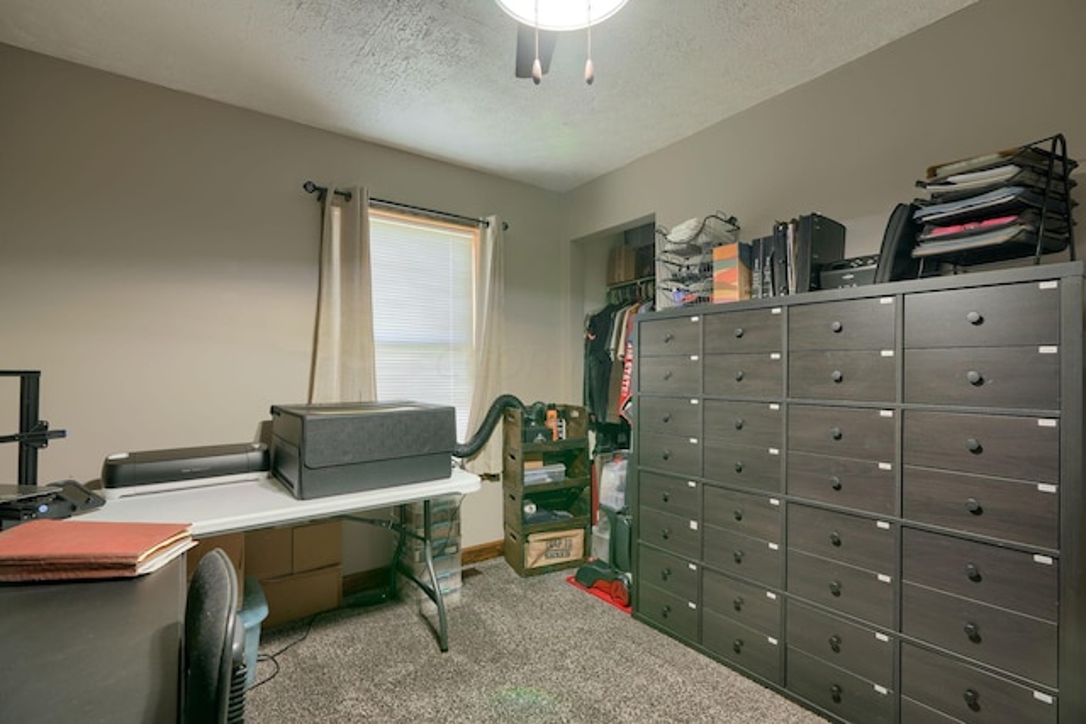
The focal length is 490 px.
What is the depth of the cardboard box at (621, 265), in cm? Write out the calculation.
Edge pixels: (621, 244), (621, 283)
Real span ≈ 29.3 cm
Span in pixels = 283 - 244 = 39 px
Distance = focal length * real span / span in pixels = 490 * 29.3 / 39 = 368.1 cm
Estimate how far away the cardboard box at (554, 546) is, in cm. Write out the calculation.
Edge pixels: (524, 551), (584, 545)
Real span ≈ 38.2 cm
Span in pixels = sqrt((584 - 524)^2 + (551 - 545)^2) = 60 px
Distance = focal length * real span / span in pixels = 490 * 38.2 / 60 = 312.0 cm
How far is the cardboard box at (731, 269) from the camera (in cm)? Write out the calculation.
Edge pixels: (731, 243), (731, 302)
Real span ≈ 26.5 cm
Span in pixels = 302 - 243 = 59 px
Distance = focal length * real span / span in pixels = 490 * 26.5 / 59 = 220.1 cm
